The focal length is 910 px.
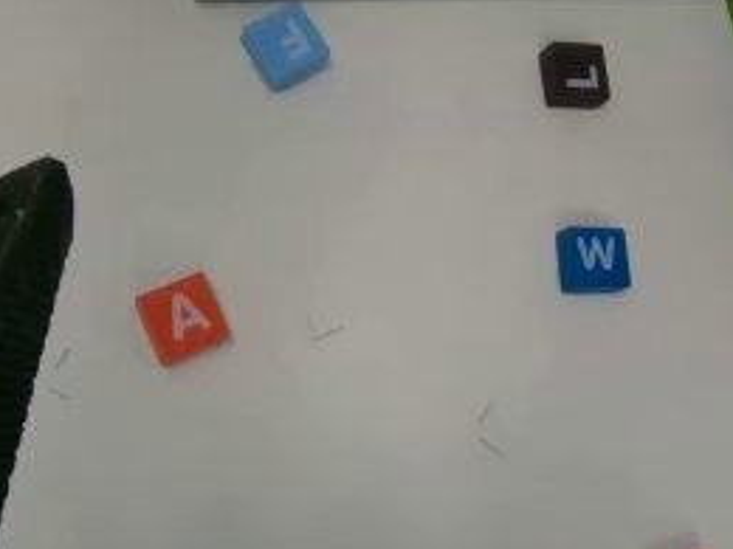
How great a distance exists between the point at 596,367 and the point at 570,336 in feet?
0.061

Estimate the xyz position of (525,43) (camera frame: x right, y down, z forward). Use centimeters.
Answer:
(8.2, -11.9, 46.6)

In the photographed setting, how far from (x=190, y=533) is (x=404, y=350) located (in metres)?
0.120

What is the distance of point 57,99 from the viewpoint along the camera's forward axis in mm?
391

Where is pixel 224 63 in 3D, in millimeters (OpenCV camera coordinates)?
(-66, -98, 417)

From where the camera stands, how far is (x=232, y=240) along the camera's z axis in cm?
40.0

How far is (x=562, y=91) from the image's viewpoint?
45.1cm

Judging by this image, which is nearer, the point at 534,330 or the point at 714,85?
the point at 534,330

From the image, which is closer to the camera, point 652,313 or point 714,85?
point 652,313

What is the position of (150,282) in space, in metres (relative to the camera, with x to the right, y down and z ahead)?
(-0.092, 0.003, 0.386)

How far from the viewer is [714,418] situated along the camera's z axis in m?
0.449

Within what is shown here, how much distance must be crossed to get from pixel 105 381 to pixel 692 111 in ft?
1.083

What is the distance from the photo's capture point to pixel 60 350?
36.9cm

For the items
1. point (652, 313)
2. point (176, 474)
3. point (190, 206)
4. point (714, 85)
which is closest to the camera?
point (176, 474)

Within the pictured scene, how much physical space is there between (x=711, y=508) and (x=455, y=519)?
12.9cm

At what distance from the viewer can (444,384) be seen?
0.413m

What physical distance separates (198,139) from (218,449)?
0.136m

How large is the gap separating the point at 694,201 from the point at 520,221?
10.2 centimetres

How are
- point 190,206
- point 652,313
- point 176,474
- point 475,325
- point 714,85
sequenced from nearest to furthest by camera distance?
point 176,474 < point 190,206 < point 475,325 < point 652,313 < point 714,85

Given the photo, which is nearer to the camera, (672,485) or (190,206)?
(190,206)

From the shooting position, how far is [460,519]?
402 millimetres

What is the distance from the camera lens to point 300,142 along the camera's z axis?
1.374 ft

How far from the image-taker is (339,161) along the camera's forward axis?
42.3 centimetres
